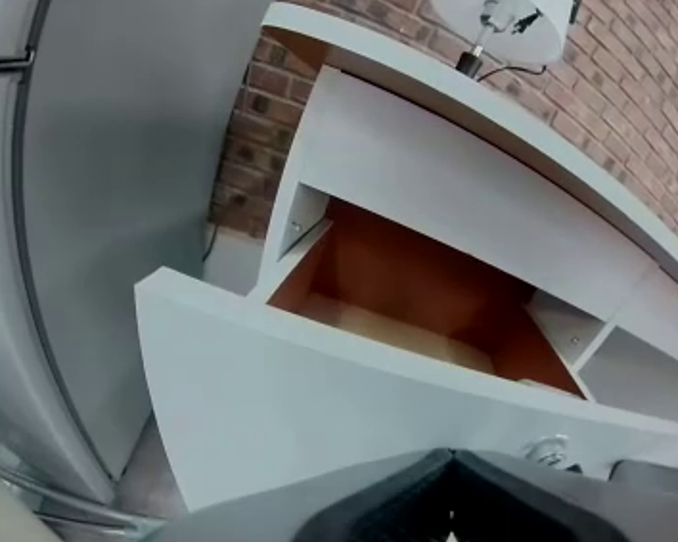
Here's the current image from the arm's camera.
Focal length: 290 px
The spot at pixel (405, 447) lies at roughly 9.3 cm from the camera.
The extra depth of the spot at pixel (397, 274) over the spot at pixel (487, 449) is 26.4 cm.
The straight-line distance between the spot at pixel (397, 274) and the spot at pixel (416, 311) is 5.7 cm.
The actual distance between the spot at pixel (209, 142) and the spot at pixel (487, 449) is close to 72.8 cm.
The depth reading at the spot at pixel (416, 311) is 36.4 cm.
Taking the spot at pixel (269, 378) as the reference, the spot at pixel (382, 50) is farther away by 2.5 cm.
